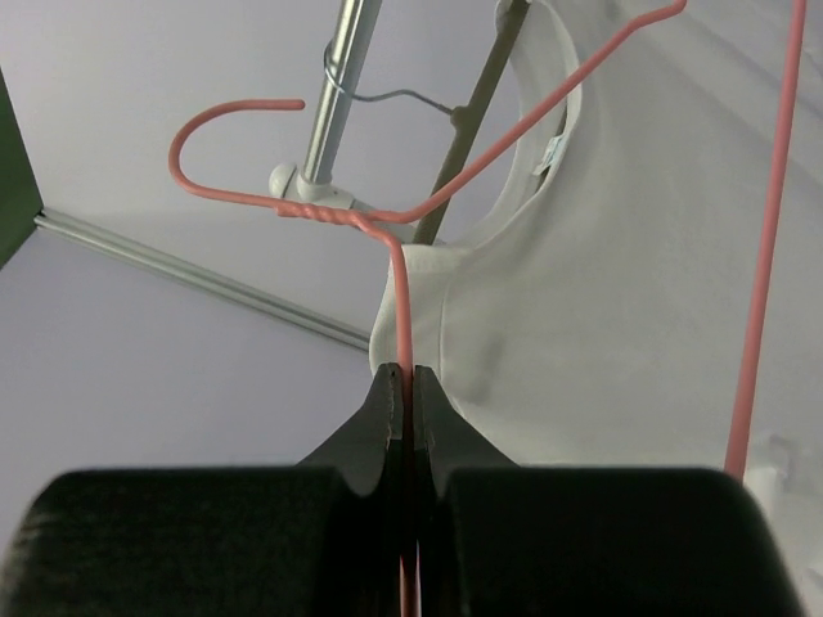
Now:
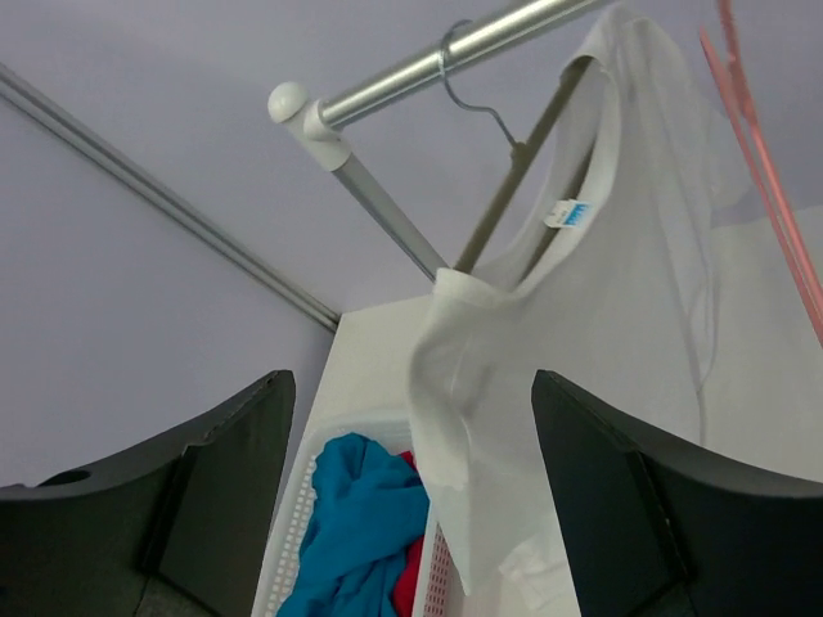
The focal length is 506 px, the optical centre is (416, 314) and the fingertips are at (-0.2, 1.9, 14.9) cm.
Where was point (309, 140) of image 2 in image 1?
[309, 202]
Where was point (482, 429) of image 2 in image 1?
[513, 414]
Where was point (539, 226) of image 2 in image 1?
[529, 180]
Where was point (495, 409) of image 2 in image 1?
[523, 387]
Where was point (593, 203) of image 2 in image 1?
[568, 128]
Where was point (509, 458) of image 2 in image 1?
[560, 439]
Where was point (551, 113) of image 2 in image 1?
[494, 65]
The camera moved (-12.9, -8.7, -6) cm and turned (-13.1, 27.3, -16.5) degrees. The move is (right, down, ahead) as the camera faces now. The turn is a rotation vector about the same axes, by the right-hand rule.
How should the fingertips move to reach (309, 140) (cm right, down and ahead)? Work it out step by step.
Same point in image 1: (309, 202)
Lens distortion: small
With the camera's turn undone = (309, 202) rotated by (13.1, -27.3, 16.5) degrees = (53, -56)
Parallax in x = 53 - 309 = -256 px
Pixels from centre = 53 - 416 = -363 px
Depth = (focal length * move right - pixels from centre * move ahead) / parallax = (506 * (-12.9) - (-363) * (-6)) / (-256) = (-6527.4 - 2178) / (-256) = -8705.4 / (-256) = 34.0 cm
Right of the camera = (x - centre x) * depth / focal length = (309 - 416) * 34.0 / 506 = -7.2 cm
Down from the camera = (y - centre y) * depth / focal length = (140 - 314) * 34.0 / 506 = -11.7 cm
Offset = (right, down, depth) - fingertips = (-7.2, -11.7, 34.0) - (-0.2, 1.9, 14.9) = (-7.0, -13.6, 19.1) cm
Between the fingers? no
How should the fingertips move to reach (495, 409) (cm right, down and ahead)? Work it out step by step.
Same point in image 1: (523, 387)
Lens distortion: small
With the camera's turn undone = (523, 387) rotated by (13.1, -27.3, 16.5) degrees = (271, 262)
Parallax in x = 271 - 495 = -224 px
Pixels from centre = 271 - 416 = -145 px
Depth = (focal length * move right - pixels from centre * move ahead) / parallax = (506 * (-12.9) - (-145) * (-6)) / (-224) = (-6527.4 - 870) / (-224) = -7397.4 / (-224) = 33.0 cm
Right of the camera = (x - centre x) * depth / focal length = (495 - 416) * 33.0 / 506 = 5.2 cm
Down from the camera = (y - centre y) * depth / focal length = (409 - 314) * 33.0 / 506 = 6.2 cm
Offset = (right, down, depth) - fingertips = (5.2, 6.2, 33.0) - (-0.2, 1.9, 14.9) = (5.4, 4.3, 18.1) cm
Between the fingers? no
